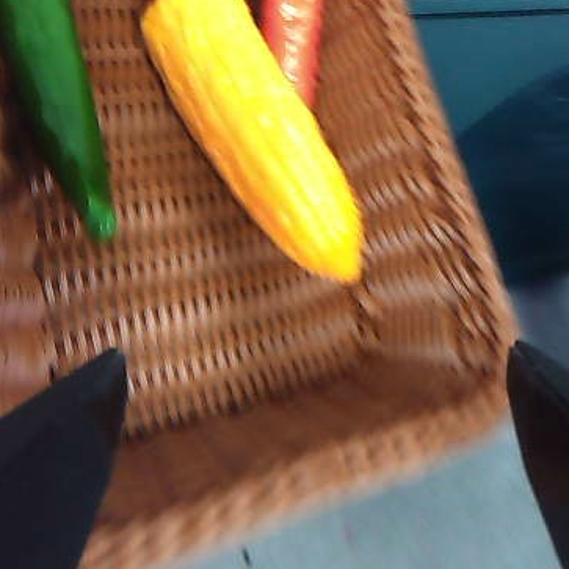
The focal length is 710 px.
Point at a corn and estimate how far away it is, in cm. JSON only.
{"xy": [232, 94], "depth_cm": 27.7}
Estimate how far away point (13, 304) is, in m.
0.238
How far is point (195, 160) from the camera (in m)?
0.310
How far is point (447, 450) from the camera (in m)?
0.253
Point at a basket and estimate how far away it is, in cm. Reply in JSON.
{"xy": [292, 389], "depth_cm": 29.3}
